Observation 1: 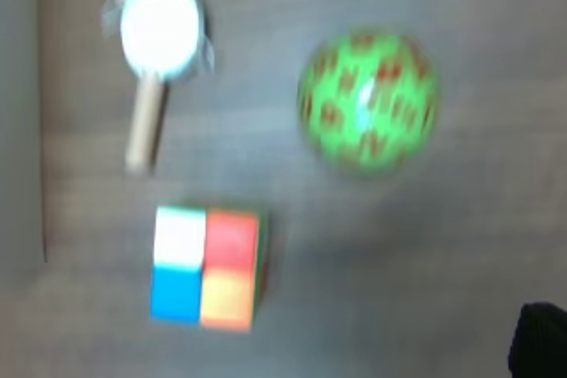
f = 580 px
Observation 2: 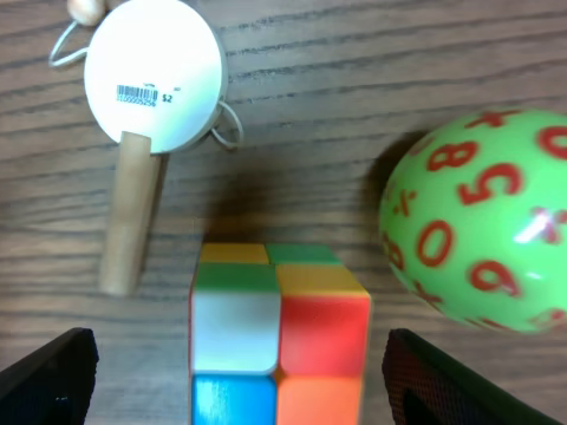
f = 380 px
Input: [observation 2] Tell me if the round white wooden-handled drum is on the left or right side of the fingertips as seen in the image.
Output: left
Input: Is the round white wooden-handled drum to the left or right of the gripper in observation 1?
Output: left
